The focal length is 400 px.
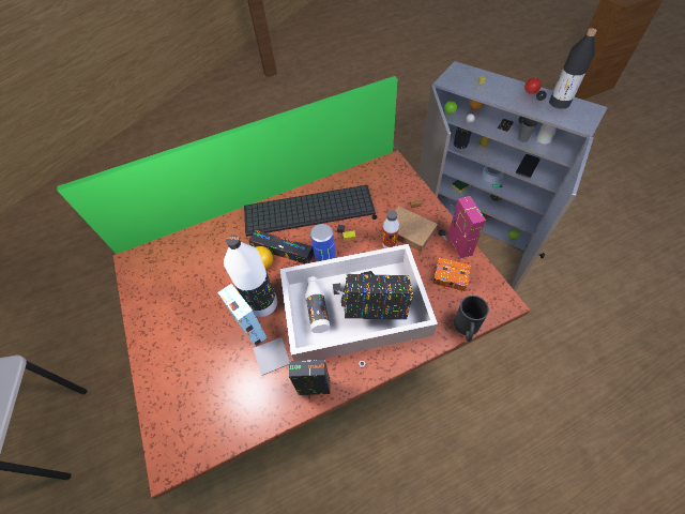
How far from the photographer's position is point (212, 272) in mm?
1234

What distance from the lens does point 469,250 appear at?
1182 millimetres

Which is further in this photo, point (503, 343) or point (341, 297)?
point (503, 343)

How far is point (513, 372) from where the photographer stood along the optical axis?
1.94 meters

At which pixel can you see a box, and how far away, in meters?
(377, 297), 0.988 meters

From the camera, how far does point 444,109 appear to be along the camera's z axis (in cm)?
200.0

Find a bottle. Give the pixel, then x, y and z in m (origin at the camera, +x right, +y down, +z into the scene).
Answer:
(249, 276), at (-0.225, 0.048, 0.966)

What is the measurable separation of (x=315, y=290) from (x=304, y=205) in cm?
36.1

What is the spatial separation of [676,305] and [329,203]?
1997 millimetres

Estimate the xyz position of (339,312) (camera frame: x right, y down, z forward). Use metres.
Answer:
(-0.008, 0.157, 1.131)

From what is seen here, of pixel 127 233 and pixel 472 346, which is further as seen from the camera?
pixel 472 346

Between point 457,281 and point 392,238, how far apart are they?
22.7 cm

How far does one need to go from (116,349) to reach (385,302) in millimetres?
1768

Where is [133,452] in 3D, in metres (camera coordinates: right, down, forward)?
(-0.964, 0.900, 1.828)

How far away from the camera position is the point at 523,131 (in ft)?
5.96

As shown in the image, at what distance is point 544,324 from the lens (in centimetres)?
206.5

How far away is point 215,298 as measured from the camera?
1182 millimetres

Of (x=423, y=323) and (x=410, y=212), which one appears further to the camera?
(x=410, y=212)

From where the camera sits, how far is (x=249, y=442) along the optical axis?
3.128 ft
